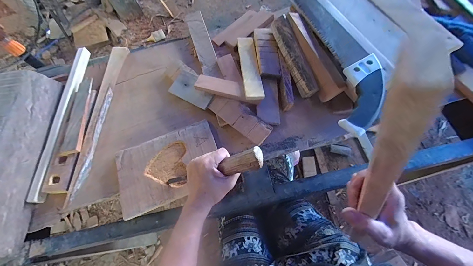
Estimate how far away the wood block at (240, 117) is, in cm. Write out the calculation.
Edge pixels: (210, 103), (269, 134)
Physical size ≈ 15.0 cm
Size in the image = √((269 − 210)² + (134 − 103)²) = 67 px
Focal length ≈ 220 px
Distance = focal length × physical size / size in the image = 220 × 15.0 / 67 = 49.3 cm
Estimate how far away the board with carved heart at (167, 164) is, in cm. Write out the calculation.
Edge pixels: (119, 185), (217, 149)
Physical size ≈ 22.8 cm
Size in the image = √((217 − 119)² + (185 − 149)²) = 104 px
Distance = focal length × physical size / size in the image = 220 × 22.8 / 104 = 48.2 cm
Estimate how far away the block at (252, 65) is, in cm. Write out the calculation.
Edge pixels: (244, 37), (255, 100)
Physical size ≈ 15.6 cm
Size in the image = √((255 − 244)² + (100 − 37)²) = 64 px
Distance = focal length × physical size / size in the image = 220 × 15.6 / 64 = 53.6 cm
